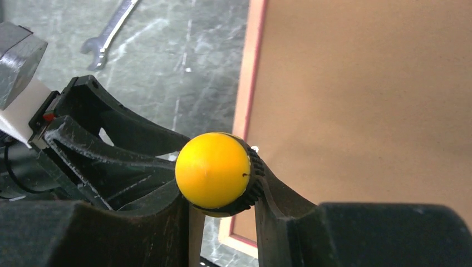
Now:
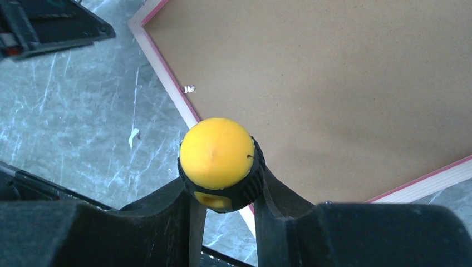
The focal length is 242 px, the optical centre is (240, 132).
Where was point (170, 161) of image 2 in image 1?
hidden
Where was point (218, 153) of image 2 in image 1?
moved
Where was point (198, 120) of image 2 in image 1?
hidden
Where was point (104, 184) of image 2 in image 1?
hidden
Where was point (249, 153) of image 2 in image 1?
moved
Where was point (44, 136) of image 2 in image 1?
hidden
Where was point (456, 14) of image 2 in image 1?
out of view
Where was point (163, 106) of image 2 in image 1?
hidden
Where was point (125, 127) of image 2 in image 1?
hidden
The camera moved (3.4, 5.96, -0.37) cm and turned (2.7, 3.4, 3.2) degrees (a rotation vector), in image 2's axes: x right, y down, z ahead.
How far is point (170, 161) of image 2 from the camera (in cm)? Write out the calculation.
Same point in image 1: hidden, so can't triangulate
Estimated depth ≈ 32.5 cm
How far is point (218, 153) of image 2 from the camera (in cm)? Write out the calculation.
Same point in image 1: it moved, so can't triangulate
Estimated depth ≈ 8.0 cm
